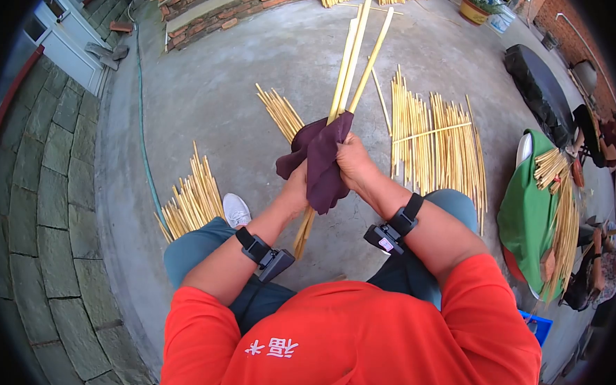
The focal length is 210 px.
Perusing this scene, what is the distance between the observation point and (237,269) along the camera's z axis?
30.9 centimetres

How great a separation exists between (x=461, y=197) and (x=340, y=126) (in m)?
0.264

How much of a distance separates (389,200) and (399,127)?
2.257 feet

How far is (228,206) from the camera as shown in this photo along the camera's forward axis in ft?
2.484

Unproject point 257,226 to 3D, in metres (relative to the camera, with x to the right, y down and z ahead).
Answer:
(-0.081, 0.055, 0.334)

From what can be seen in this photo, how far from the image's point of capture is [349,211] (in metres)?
0.791

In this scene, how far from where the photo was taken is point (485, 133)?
0.831 m

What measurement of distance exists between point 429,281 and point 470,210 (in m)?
0.152

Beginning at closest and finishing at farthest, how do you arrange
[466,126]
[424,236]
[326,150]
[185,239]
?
[424,236] < [326,150] < [185,239] < [466,126]

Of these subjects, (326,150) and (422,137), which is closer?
(326,150)

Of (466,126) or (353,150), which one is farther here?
(466,126)

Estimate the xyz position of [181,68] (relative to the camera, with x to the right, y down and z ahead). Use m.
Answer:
(-0.821, -0.814, 1.046)

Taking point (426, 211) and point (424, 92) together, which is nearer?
point (426, 211)

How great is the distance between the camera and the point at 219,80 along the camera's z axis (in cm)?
97.6

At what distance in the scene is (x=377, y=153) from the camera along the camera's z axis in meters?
0.837

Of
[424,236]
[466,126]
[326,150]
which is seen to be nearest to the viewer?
[424,236]

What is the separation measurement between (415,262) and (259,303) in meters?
0.294

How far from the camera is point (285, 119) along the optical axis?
873 millimetres

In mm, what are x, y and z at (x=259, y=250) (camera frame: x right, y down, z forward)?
(-76, 91, 325)

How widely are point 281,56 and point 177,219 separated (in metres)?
0.971

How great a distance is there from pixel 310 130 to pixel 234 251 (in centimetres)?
23.5

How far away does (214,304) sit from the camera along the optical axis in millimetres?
258

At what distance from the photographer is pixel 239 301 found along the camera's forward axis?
0.334 meters
